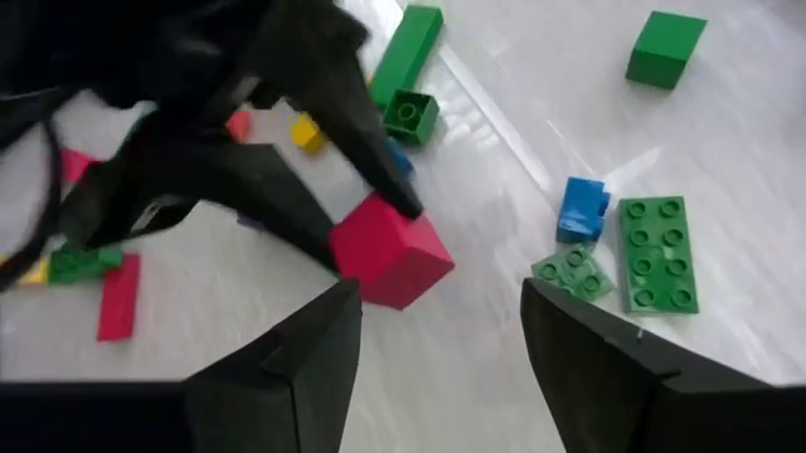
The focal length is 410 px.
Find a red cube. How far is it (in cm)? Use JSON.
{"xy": [391, 253], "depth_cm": 14.2}
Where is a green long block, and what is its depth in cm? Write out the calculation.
Pixel: (412, 42)
Edge pixels: (388, 48), (423, 65)
Apparent span = √((423 − 388)² + (65 − 48)²) = 39 px
Real span ≈ 3.3 cm
Distance = focal length × real span / apparent span = 410 × 3.3 / 39 = 34.7 cm
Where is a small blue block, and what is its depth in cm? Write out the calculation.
Pixel: (586, 200)
Edge pixels: (562, 207), (602, 217)
Apparent span = √((602 − 562)² + (217 − 207)²) = 41 px
Real span ≈ 2.2 cm
Distance = focal length × real span / apparent span = 410 × 2.2 / 41 = 22.0 cm
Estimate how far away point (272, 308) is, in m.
0.32
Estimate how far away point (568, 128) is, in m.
0.28
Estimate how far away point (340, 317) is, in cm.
8.1
